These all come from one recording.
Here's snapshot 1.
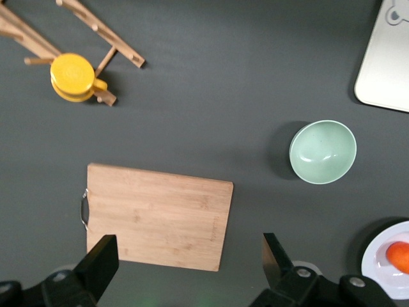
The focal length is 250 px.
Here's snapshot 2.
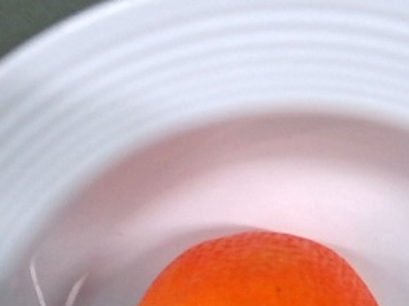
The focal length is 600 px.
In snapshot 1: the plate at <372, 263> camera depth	614 millimetres
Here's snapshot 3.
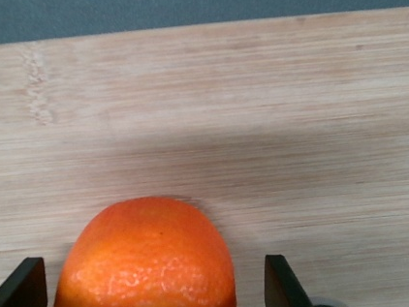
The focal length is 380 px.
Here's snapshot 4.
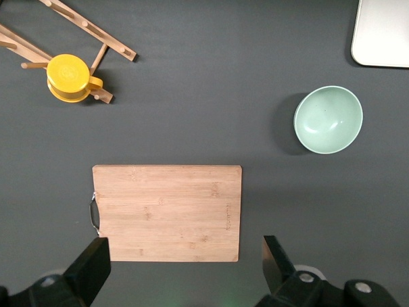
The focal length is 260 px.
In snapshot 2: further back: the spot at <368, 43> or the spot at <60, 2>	the spot at <60, 2>
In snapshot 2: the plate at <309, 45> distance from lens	134 millimetres
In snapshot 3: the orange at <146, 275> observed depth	120 millimetres
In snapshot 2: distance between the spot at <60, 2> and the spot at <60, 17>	4 millimetres
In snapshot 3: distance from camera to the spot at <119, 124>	158 millimetres
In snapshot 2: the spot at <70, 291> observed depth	175 millimetres
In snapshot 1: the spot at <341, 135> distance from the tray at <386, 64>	174 millimetres
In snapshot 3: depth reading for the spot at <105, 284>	120 millimetres
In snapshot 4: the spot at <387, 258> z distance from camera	642 millimetres
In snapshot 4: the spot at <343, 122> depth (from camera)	543 millimetres
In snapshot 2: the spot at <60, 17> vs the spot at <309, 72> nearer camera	the spot at <309, 72>
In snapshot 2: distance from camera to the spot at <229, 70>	139 millimetres
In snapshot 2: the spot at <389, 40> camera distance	130 millimetres
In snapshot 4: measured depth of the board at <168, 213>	604 millimetres
